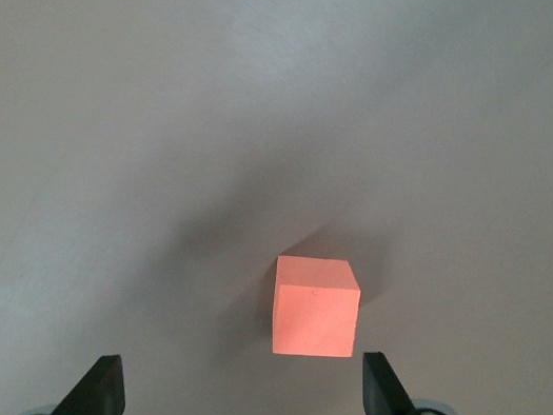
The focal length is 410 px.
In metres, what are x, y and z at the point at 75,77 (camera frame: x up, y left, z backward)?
(0.101, 0.156, -0.313)

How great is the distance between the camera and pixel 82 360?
386 millimetres

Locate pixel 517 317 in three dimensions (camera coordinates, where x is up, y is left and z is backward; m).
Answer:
(-0.102, -0.224, -0.377)

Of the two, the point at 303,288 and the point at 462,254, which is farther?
the point at 462,254

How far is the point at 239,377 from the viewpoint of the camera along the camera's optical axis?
0.393m

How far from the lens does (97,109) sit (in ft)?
1.050

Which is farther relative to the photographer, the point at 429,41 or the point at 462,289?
the point at 462,289

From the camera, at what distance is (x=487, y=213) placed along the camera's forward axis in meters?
0.348

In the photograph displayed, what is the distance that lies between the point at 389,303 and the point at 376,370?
0.251m

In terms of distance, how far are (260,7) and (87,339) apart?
32.9 cm

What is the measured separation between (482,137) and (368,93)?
0.101m

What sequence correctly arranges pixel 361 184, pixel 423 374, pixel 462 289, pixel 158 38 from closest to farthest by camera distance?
pixel 158 38
pixel 361 184
pixel 462 289
pixel 423 374

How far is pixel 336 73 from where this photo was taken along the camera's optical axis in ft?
1.032

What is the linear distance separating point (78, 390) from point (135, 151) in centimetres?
23.8

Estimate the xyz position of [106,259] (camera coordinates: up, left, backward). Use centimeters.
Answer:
(-4.6, 15.0, -35.6)

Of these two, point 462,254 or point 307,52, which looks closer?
point 307,52

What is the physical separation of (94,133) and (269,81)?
0.479 ft

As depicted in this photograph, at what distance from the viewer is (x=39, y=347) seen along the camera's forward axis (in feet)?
1.251

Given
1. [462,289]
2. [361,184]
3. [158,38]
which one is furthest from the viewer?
[462,289]

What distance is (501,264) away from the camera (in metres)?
0.362

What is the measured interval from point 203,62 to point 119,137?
0.297ft

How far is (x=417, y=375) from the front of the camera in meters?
0.394

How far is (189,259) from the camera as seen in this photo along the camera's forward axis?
1.173ft
